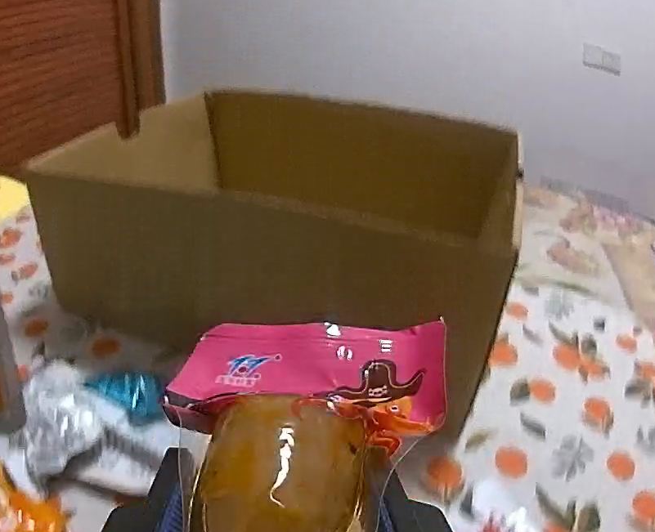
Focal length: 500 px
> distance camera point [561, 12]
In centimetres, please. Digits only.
165.9
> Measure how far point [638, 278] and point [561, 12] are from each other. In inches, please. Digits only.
48.3
